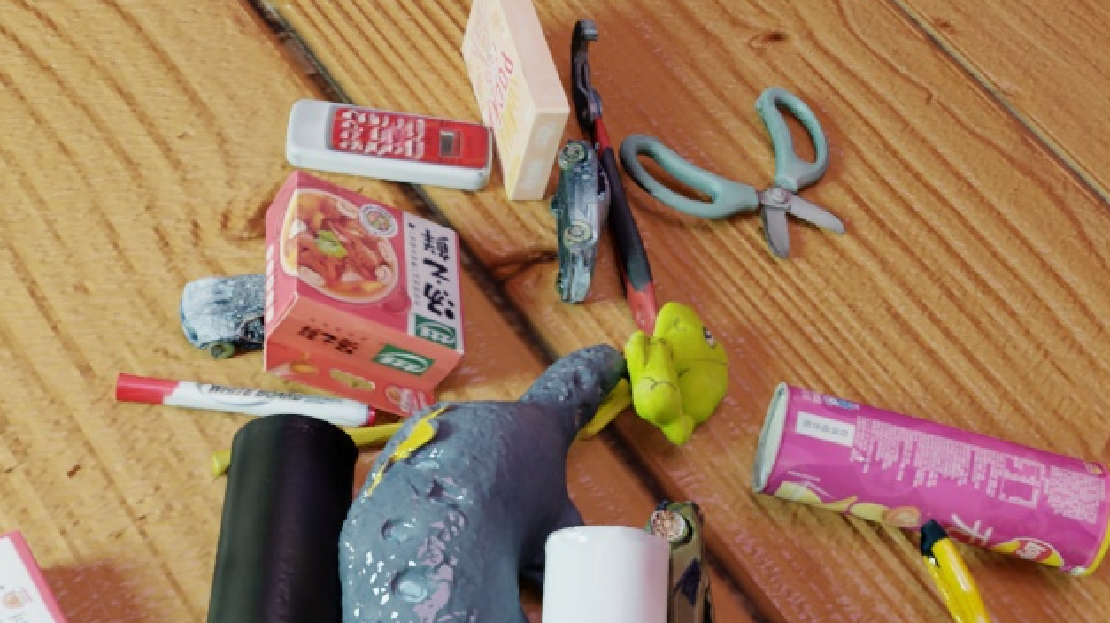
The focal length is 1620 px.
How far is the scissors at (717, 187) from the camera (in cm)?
115.7
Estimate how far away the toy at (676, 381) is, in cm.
99.8
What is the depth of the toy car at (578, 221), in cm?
106.4
